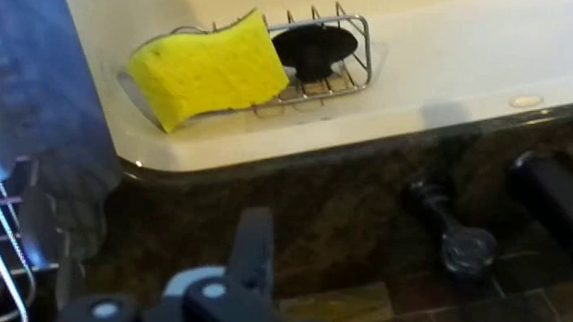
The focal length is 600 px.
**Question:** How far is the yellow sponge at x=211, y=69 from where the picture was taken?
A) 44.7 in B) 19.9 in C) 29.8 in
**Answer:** B

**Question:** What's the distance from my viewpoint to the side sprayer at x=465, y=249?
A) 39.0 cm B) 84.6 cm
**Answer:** A

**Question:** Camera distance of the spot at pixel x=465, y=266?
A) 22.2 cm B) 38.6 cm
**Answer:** B

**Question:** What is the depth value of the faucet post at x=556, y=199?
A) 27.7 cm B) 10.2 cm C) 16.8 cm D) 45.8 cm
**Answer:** D

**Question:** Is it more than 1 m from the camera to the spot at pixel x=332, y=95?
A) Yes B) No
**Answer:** B

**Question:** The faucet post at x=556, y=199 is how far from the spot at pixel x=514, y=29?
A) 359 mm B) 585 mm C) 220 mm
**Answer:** C

